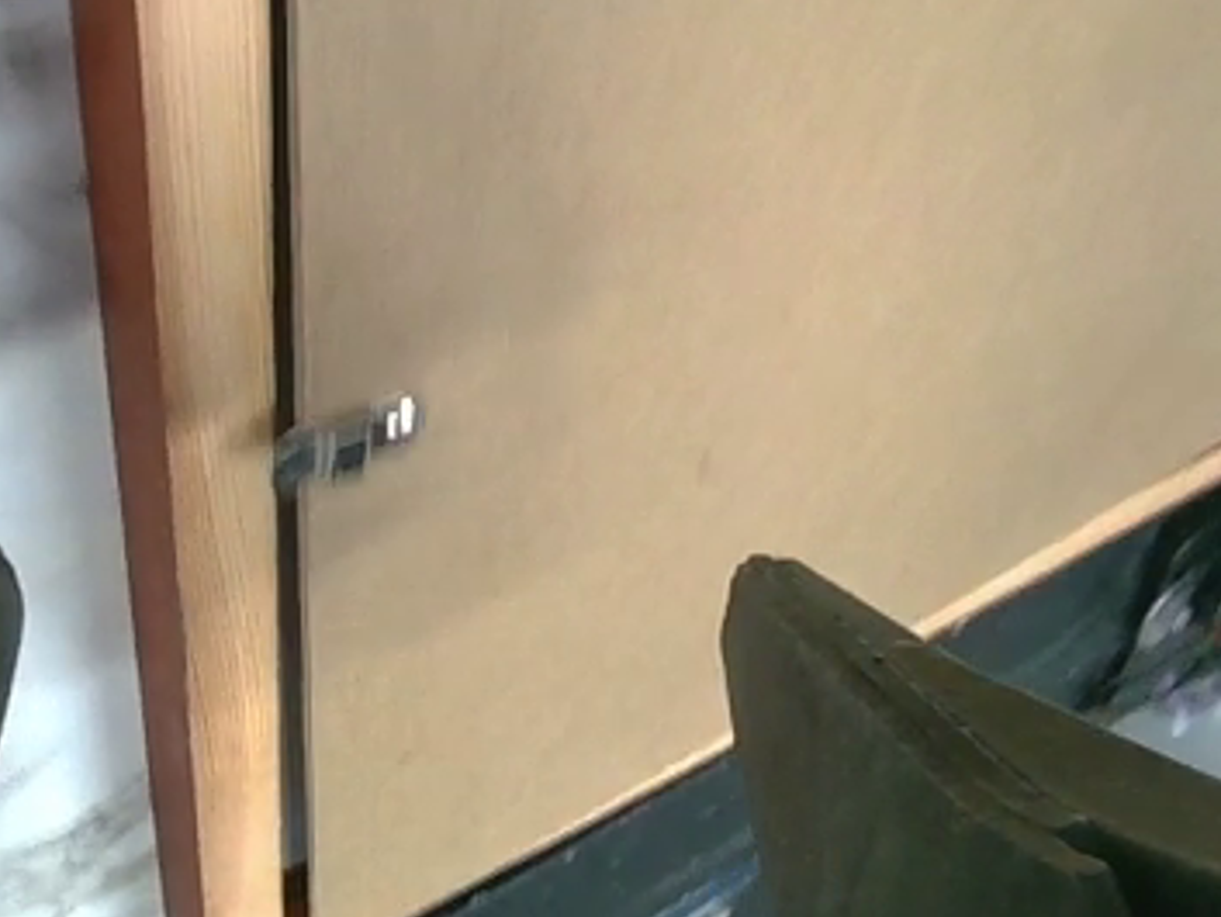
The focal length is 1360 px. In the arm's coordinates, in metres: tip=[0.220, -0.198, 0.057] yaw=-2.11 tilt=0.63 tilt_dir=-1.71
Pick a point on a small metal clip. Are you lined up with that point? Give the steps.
Small metal clip: at (313, 455)
Where the gripper would land if lowered straight down: (271, 476)
Gap right in the picture ≈ 0.006 m
Gap up in the picture ≈ 0.002 m
Picture right, in the arm's axes = (cos(yaw), sin(yaw)) = (cos(-2.11), sin(-2.11)) = (-0.513, -0.858)
Picture up, in the arm's axes = (-sin(yaw), cos(yaw)) = (0.858, -0.513)
Move = gap right * picture right + gap up * picture up = 0.006 * (-0.513, -0.858) + 0.002 * (0.858, -0.513) = (-0.001, -0.006) m
Target = tip + move = (0.220, -0.198) + (-0.001, -0.006) = (0.219, -0.204) m
Length of the move = sqrt((-0.001)^2 + (-0.006)^2) = 0.006 m
Lined up (within 0.02 m)? 0.006 < 0.02, so yes
